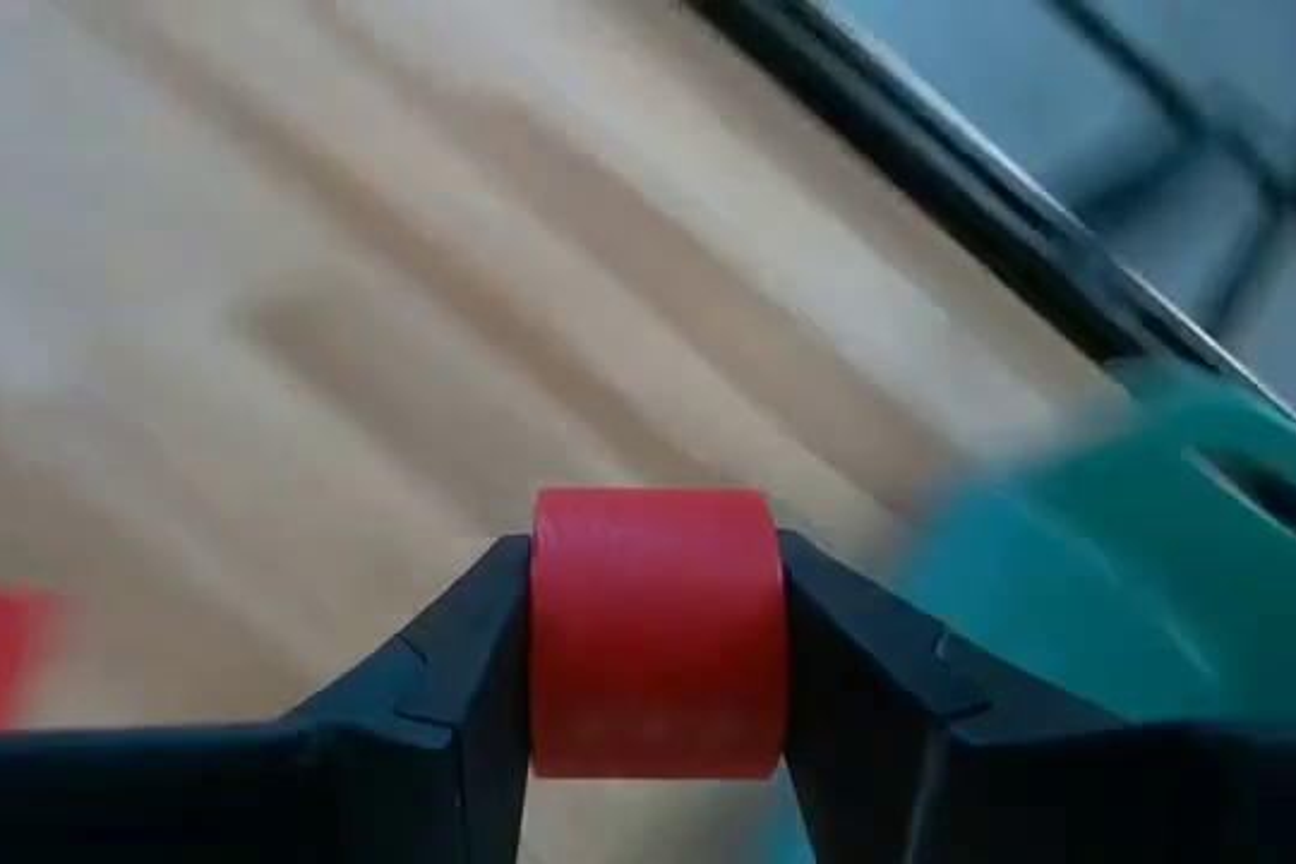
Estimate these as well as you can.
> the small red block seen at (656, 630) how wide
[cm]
2.9 cm.
